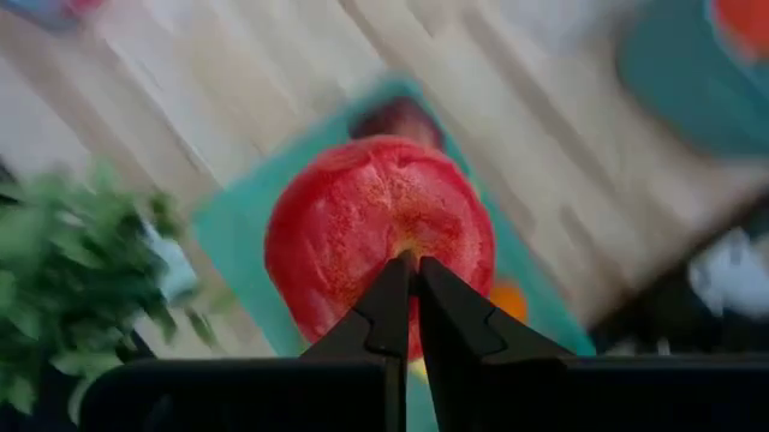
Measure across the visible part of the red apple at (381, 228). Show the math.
True size: about 7.1 cm
Opposite edges: (265, 259), (480, 202)
Size in pixels = sqrt((480 - 265)^2 + (259 - 202)^2) = 222 px
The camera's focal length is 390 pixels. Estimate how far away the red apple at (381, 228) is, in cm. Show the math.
Depth = focal length * true size / size in pixels = 390 * 7.1 / 222 = 12.5 cm
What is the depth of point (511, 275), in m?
0.338
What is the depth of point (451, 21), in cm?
33.0
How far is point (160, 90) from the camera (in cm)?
34.0
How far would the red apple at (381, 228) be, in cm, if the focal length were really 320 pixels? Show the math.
Depth = focal length * true size / size in pixels = 320 * 7.1 / 222 = 10.2 cm
